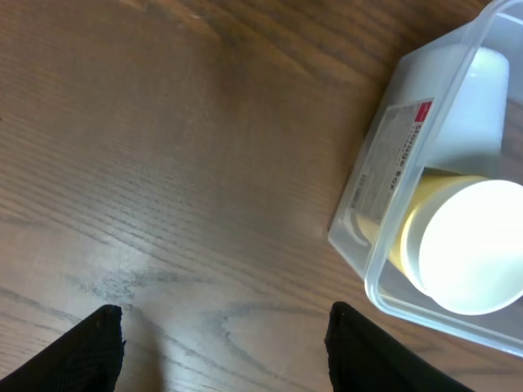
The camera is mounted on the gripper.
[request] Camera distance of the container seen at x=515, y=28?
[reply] Roughly 7.8 inches.
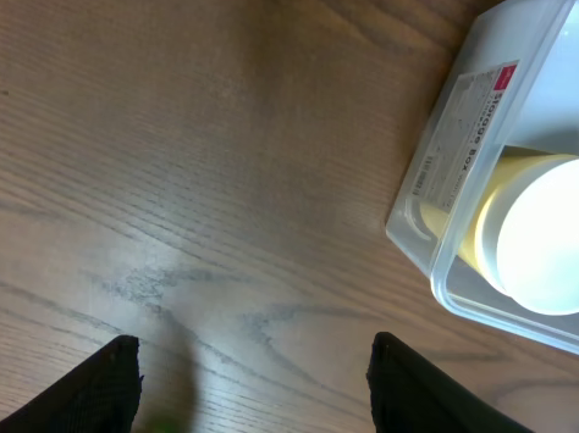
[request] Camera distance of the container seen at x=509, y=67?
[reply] Roughly 7.6 inches.
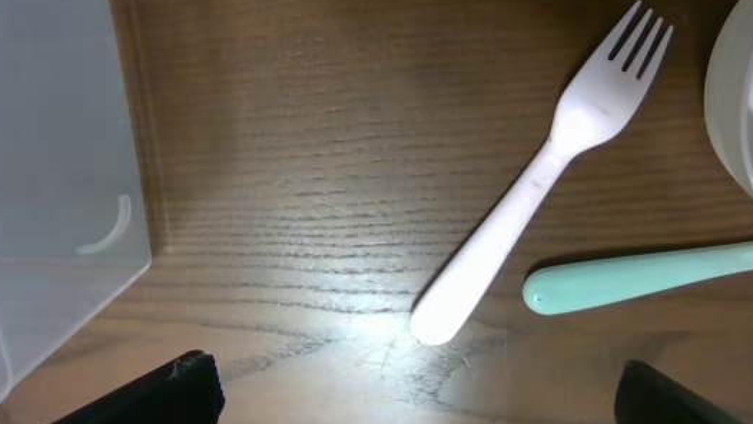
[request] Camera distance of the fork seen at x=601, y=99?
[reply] Roughly 6.5 inches.
